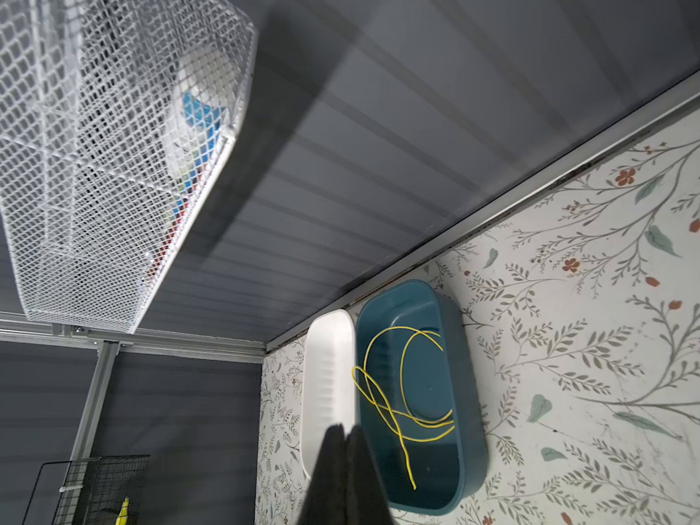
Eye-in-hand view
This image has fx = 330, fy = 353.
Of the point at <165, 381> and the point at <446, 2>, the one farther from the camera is the point at <165, 381>.
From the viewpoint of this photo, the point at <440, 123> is 34.1 cm away.
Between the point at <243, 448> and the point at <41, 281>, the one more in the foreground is the point at <41, 281>.
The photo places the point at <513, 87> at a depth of 31.0 cm.
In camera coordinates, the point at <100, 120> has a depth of 17.9 cm.
